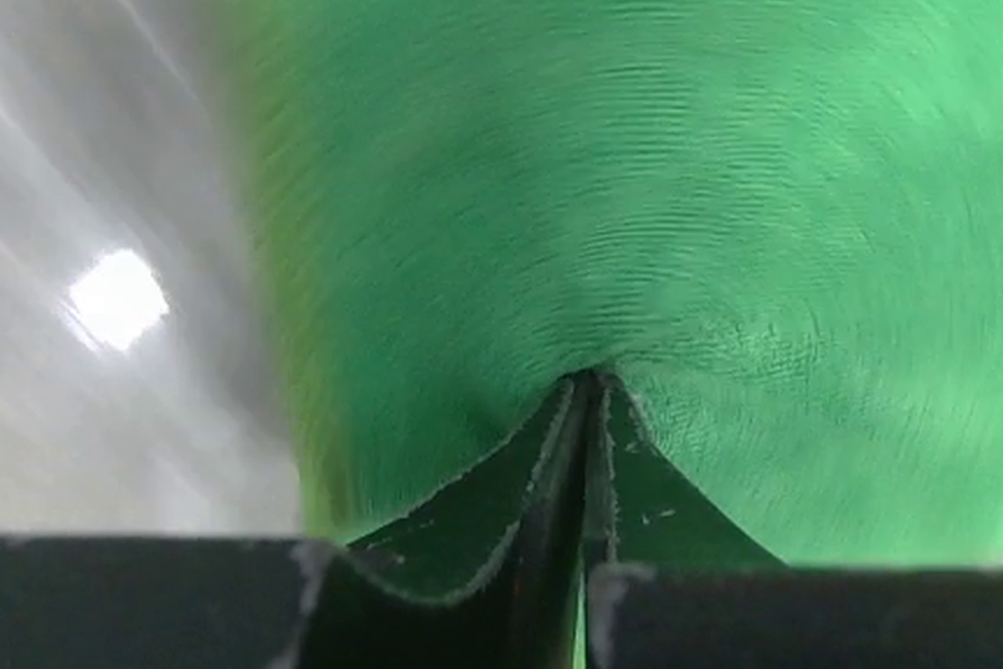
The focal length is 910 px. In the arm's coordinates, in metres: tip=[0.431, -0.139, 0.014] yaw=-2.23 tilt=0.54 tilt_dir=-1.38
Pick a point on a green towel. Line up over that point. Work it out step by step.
Green towel: pixel (927, 224)
Spot straight below the gripper: (582, 385)
Gap right in the image: about 0.064 m
Gap up in the image: about 0.020 m
Image right, in the arm's axes = (cos(yaw), sin(yaw)) = (cos(-2.23), sin(-2.23)) = (-0.612, -0.790)
Image up, in the arm's axes = (-sin(yaw), cos(yaw)) = (0.790, -0.612)
Move = gap right * image right + gap up * image up = 0.064 * (-0.612, -0.790) + 0.020 * (0.790, -0.612) = (-0.023, -0.063) m
New position = tip + move = (0.431, -0.139) + (-0.023, -0.063) = (0.408, -0.202) m
Length of the move = sqrt((-0.023)^2 + (-0.063)^2) = 0.067 m
Lined up before the move (within 0.02 m)? 0.067 >= 0.02, so no
